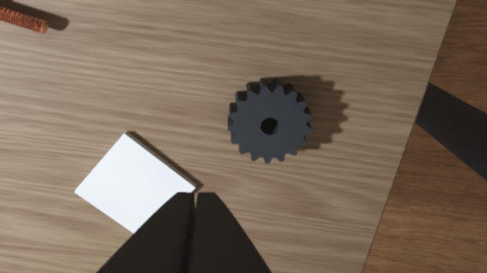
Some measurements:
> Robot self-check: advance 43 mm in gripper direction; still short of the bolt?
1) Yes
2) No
1
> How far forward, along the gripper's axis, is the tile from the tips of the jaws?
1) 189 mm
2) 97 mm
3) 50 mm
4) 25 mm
2
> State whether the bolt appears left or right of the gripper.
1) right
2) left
2
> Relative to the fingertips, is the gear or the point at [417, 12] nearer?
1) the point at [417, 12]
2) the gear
2
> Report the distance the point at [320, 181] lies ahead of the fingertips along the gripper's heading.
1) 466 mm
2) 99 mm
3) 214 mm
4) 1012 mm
2
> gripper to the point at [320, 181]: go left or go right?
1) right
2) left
1
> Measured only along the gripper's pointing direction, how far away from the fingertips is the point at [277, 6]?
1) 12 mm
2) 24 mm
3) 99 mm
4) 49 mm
3
